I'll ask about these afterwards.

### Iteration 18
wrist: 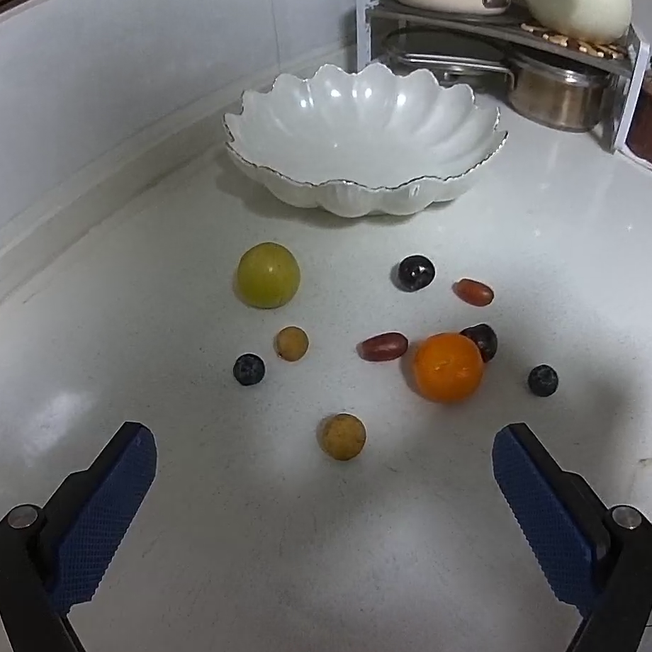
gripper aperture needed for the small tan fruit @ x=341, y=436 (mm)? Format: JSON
{"estimate_mm": 29}

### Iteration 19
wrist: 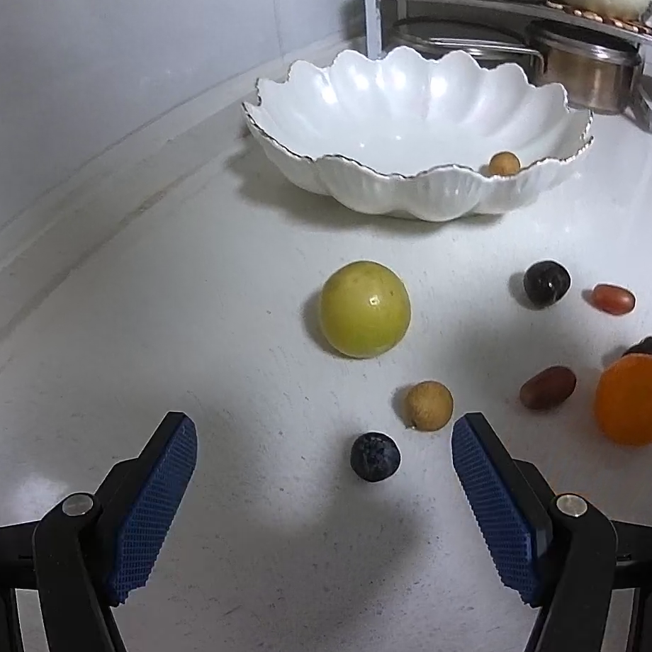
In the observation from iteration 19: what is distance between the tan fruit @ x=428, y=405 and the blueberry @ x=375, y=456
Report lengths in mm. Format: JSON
{"estimate_mm": 32}
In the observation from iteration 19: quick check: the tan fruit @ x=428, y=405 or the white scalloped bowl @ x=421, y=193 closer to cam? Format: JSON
{"estimate": "tan fruit"}
